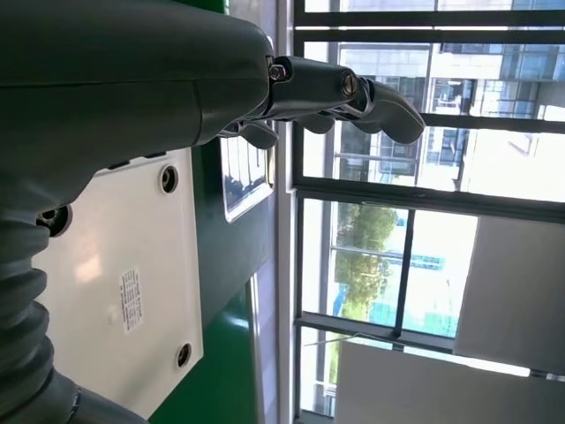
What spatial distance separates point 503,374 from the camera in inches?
107.31

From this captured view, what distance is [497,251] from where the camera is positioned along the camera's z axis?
8.053 ft

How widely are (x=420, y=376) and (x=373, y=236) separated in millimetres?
1199

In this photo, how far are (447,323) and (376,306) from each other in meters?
0.584

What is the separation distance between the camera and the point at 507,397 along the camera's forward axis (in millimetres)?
2735

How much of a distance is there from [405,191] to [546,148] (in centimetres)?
93.6

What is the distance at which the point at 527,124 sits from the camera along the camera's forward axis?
2.291 meters

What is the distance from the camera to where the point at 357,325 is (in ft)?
10.947

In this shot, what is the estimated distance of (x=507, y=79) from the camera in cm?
227.8

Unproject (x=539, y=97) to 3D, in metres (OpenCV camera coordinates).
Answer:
(1.588, -0.707, 2.224)

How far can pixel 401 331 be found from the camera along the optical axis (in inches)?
125.59

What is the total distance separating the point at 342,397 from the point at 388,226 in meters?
1.578

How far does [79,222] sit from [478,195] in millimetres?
2718

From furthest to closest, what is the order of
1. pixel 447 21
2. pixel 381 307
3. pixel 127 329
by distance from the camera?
1. pixel 381 307
2. pixel 447 21
3. pixel 127 329

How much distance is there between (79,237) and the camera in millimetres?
315

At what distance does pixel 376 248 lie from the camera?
308.2cm

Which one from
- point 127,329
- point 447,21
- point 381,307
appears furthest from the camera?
point 381,307

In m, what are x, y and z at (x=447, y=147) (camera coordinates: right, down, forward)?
(1.143, -0.451, 2.565)

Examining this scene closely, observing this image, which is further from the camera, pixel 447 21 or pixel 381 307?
pixel 381 307

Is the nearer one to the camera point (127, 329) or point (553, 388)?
point (127, 329)

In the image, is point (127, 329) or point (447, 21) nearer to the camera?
point (127, 329)

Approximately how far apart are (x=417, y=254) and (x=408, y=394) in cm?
117.1

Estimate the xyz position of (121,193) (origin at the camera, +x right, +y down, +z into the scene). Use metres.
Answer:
(-0.144, -0.016, 0.355)
